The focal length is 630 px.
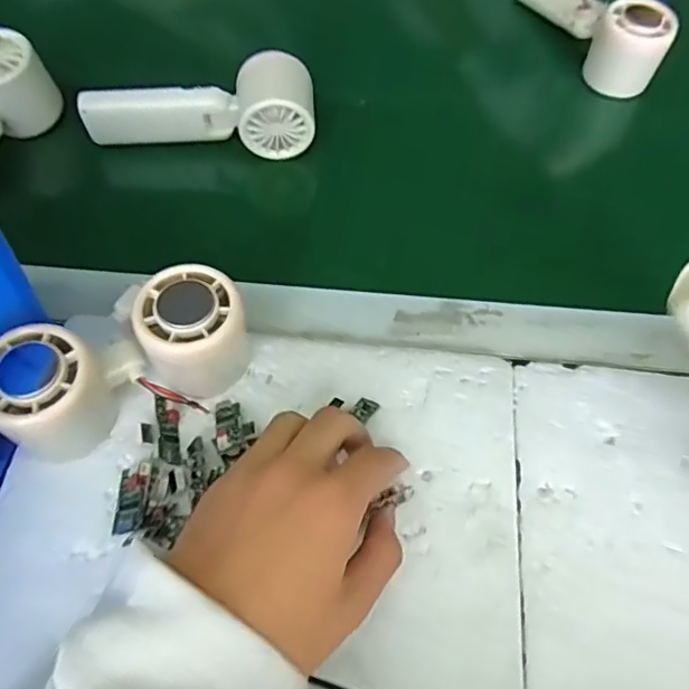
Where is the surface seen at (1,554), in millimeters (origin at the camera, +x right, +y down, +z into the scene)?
(-173, 106, 316)

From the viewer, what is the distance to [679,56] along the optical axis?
0.748m

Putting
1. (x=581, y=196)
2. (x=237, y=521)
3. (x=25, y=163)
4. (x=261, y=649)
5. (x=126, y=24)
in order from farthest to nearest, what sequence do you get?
(x=581, y=196) → (x=126, y=24) → (x=25, y=163) → (x=237, y=521) → (x=261, y=649)

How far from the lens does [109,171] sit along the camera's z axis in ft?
1.632

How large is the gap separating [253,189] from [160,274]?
0.633 feet

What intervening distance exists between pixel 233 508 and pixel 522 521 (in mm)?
160

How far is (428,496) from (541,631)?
0.083 m

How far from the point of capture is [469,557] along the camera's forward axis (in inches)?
12.49

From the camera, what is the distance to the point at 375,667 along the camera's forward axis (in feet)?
0.950

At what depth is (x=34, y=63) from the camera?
17.57 inches

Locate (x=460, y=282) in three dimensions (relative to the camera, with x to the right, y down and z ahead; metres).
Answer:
(0.158, -0.085, 0.856)

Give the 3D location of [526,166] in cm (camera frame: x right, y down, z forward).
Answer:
(23.9, -23.5, 82.4)

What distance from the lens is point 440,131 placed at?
2.653 ft

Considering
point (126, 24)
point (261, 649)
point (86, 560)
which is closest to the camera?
point (261, 649)

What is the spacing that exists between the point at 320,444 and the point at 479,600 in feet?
0.377

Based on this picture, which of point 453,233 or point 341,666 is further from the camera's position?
point 453,233

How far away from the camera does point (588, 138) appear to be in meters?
0.579

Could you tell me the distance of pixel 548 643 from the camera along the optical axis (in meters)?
0.301

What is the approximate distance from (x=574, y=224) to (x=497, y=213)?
109 mm

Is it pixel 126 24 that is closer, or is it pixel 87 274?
pixel 87 274

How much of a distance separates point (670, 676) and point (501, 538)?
0.308 feet

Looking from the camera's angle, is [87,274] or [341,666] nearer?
[341,666]

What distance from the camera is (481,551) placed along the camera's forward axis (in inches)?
12.56
